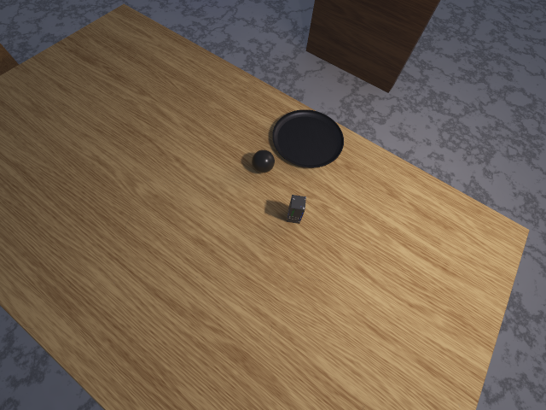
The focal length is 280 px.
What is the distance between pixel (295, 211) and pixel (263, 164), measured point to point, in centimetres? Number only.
10.4
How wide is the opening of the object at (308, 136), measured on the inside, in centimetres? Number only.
13.2
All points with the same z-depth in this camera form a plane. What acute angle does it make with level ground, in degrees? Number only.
25
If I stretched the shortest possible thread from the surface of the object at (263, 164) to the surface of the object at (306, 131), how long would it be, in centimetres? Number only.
1.9
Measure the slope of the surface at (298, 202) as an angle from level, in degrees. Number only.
0
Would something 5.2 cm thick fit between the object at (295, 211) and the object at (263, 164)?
Yes.
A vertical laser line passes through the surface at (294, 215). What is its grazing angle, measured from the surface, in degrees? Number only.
0
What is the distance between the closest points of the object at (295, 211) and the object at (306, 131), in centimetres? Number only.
8.3
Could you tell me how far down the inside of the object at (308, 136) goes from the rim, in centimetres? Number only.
0.8
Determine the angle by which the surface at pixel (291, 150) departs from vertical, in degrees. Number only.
90
